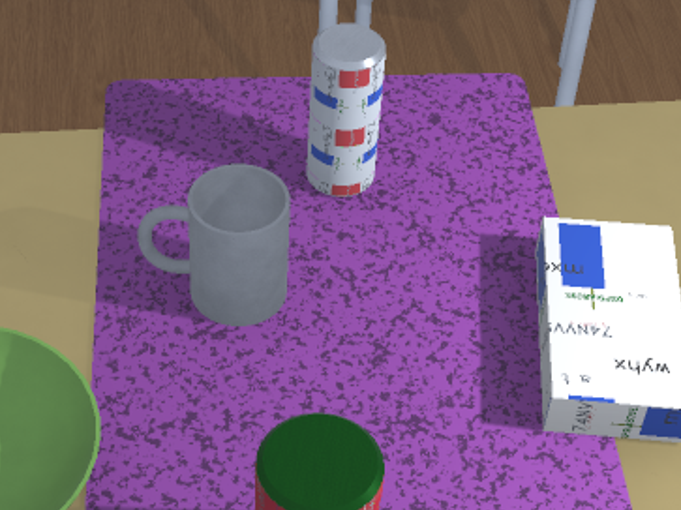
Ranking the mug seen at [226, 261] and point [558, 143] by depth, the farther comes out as point [558, 143].
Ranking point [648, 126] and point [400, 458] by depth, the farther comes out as point [648, 126].
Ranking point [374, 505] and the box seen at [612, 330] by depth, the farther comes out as the box seen at [612, 330].
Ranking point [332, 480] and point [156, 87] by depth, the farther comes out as point [156, 87].
